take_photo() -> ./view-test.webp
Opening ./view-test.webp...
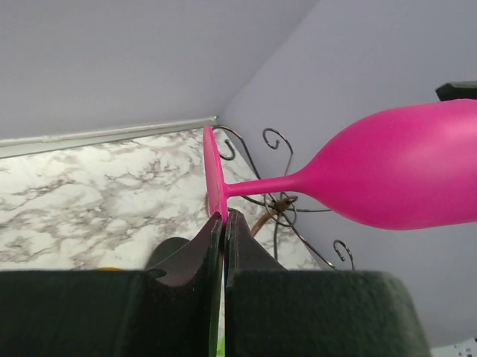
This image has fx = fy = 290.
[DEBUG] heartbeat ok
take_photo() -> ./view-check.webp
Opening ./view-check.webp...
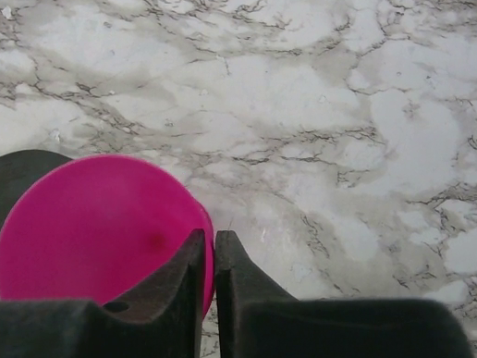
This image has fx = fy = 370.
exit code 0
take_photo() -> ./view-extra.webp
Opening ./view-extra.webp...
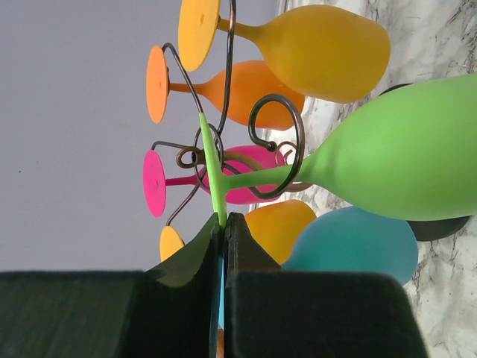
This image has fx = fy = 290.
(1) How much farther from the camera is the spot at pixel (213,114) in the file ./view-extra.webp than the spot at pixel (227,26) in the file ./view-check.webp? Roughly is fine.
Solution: 331 millimeters
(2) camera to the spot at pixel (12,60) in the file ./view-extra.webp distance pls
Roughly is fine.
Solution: 460 millimeters
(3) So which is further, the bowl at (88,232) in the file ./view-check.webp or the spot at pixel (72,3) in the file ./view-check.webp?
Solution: The spot at pixel (72,3) in the file ./view-check.webp
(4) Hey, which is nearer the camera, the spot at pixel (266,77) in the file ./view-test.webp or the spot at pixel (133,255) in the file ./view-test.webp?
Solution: The spot at pixel (133,255) in the file ./view-test.webp
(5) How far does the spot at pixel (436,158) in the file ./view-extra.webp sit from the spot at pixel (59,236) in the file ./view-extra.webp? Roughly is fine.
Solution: 640 millimeters
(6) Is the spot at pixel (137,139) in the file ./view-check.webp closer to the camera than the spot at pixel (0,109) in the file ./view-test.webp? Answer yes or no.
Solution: Yes
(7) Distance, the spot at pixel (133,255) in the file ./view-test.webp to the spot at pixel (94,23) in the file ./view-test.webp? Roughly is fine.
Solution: 398 millimeters
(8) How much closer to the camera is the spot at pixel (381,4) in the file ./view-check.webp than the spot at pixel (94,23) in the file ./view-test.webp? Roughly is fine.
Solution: 102 millimeters
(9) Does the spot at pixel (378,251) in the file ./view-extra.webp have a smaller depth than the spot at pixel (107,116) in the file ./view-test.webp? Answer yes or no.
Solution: Yes
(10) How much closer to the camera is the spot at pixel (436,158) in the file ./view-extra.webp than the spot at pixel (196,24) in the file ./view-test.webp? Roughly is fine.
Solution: 444 millimeters
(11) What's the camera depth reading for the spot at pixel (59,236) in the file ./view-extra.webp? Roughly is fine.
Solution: 572 millimeters
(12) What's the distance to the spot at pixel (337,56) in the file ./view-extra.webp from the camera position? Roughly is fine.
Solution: 236 millimeters
